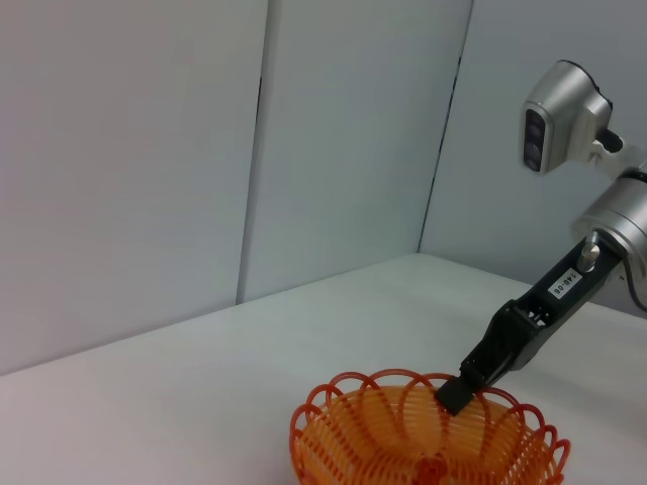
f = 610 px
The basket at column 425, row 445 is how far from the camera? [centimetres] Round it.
39 cm.
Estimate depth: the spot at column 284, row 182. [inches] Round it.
24 in.
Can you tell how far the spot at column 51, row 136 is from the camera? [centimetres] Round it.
40 cm.
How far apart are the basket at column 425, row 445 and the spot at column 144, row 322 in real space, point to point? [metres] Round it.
0.25 m.
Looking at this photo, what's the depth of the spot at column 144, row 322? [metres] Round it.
0.51 m.
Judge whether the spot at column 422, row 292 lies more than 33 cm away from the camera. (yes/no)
Yes.
